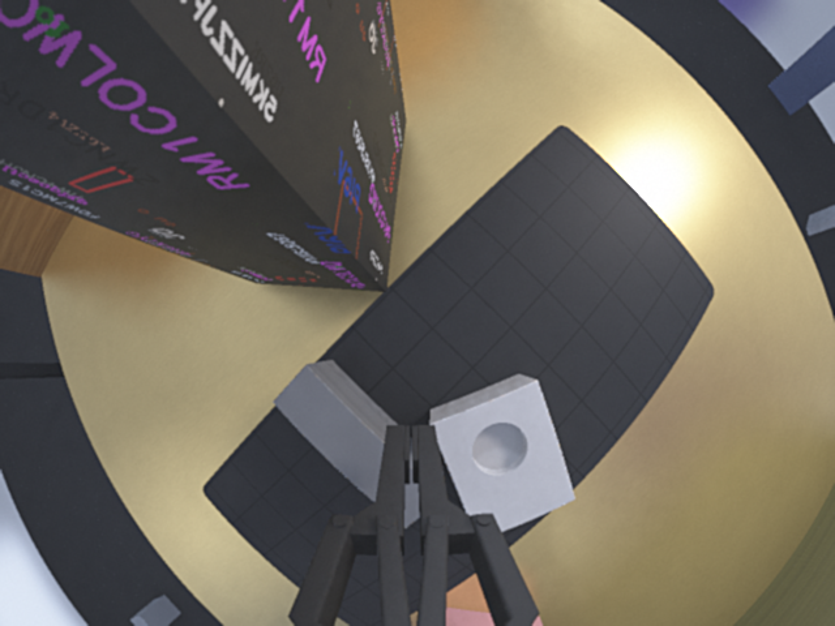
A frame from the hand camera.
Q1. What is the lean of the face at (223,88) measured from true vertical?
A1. 0 degrees

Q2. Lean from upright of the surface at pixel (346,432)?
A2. 90 degrees

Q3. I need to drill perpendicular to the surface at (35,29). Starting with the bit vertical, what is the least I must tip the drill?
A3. 90 degrees

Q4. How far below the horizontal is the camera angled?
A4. 84 degrees

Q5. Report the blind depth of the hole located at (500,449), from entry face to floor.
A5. 1 cm

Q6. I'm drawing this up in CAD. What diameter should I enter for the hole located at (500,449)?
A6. 3 cm

